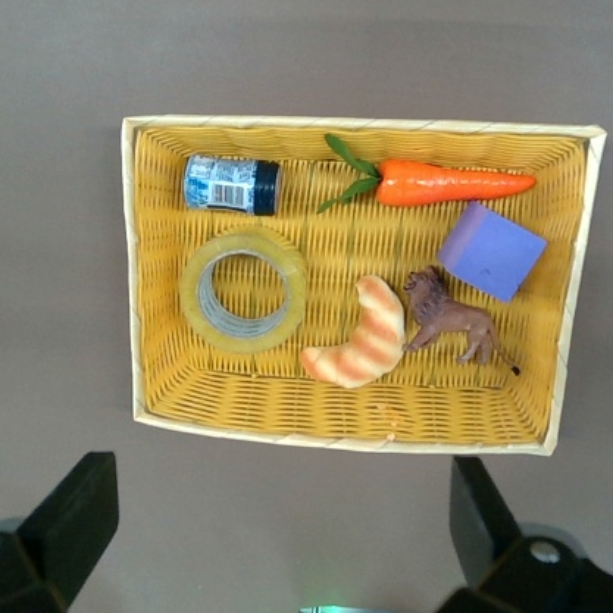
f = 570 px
Which way the croissant moves to reach the tape, left or right in the image: left.
Left/right direction to push the yellow basket @ <435, 406> to the tape: left.
To place the tape at the carrot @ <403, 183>, the robot would have to move it horizontally to the right in the image.
For the yellow basket @ <435, 406> versus the carrot in the camera frame, the vertical direction is down.
In this shot, the vertical image direction of the tape with respect to the carrot is down.
In this shot, the vertical image direction of the carrot with respect to the croissant is up.
